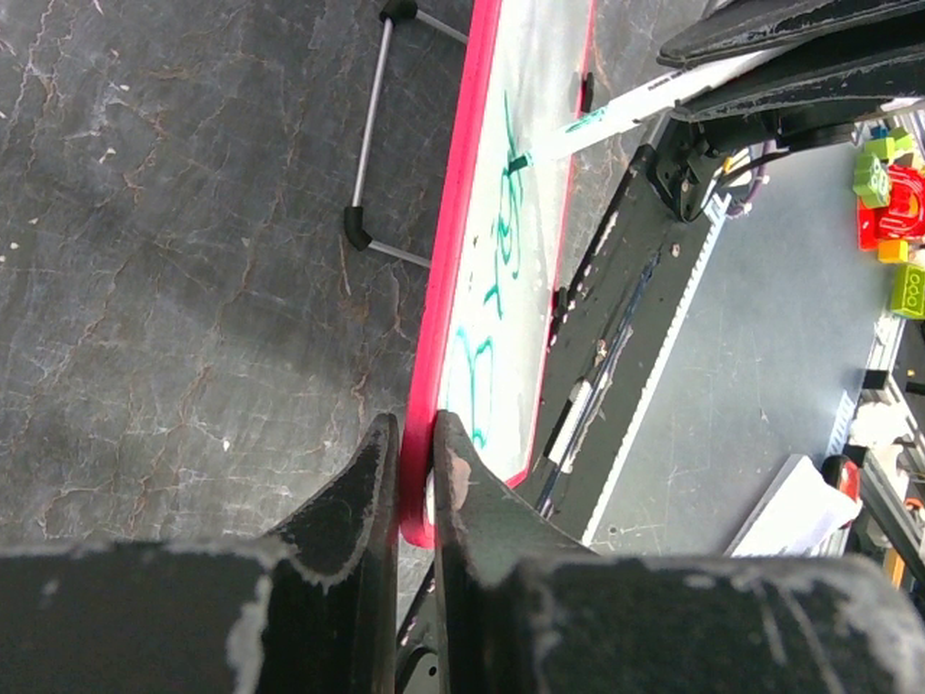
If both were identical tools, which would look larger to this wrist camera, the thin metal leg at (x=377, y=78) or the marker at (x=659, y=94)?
the marker
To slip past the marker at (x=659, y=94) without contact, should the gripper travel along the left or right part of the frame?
left
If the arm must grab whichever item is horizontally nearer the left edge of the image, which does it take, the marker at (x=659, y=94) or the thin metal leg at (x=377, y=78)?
the thin metal leg
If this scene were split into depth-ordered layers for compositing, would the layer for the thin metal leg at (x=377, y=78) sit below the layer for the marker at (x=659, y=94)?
yes
